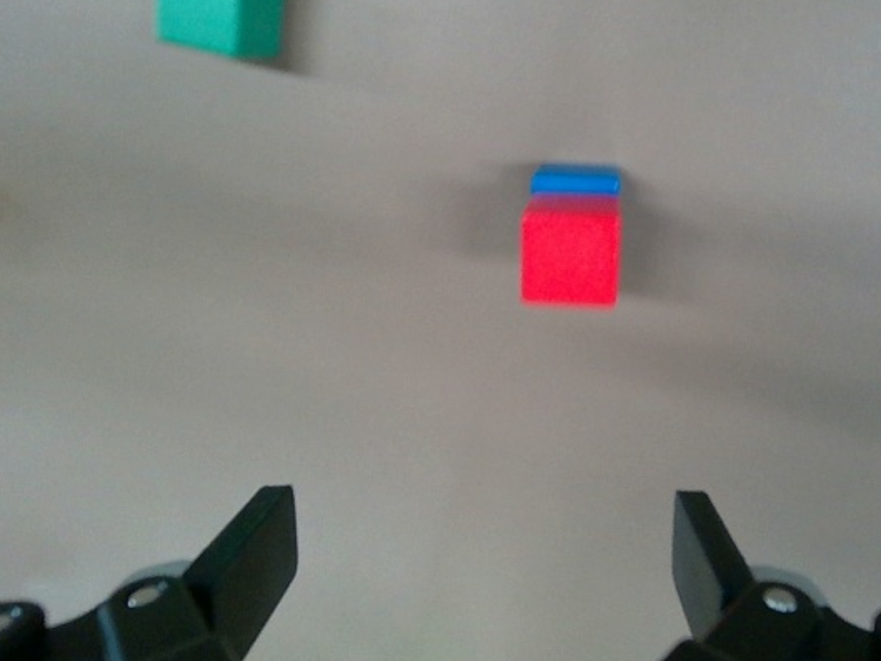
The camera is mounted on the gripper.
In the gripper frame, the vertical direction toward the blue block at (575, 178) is up.
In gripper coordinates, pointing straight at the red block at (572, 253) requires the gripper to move up.
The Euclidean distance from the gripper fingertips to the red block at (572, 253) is 0.173 metres.
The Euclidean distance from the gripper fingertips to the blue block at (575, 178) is 0.233 metres.
